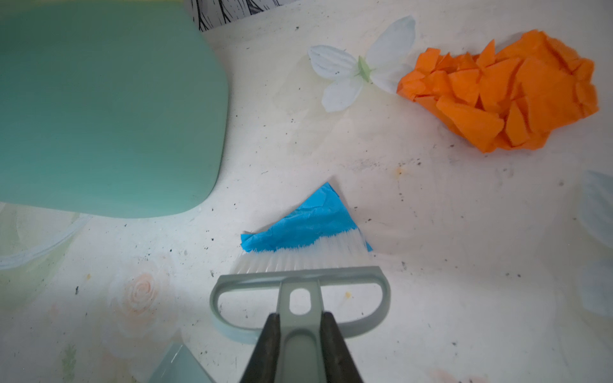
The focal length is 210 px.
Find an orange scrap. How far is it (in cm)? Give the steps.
Position in the image: (501, 97)
Opposite edges: (489, 43), (507, 149)
Size in the image = √((507 - 489)² + (149 - 43)²) = 108 px
Actual size ≈ 7.4 cm
Distance = focal length × actual size / size in the image = 210 × 7.4 / 108 = 14.4 cm
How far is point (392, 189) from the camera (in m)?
0.174
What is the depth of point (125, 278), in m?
0.235
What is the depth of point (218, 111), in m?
0.222
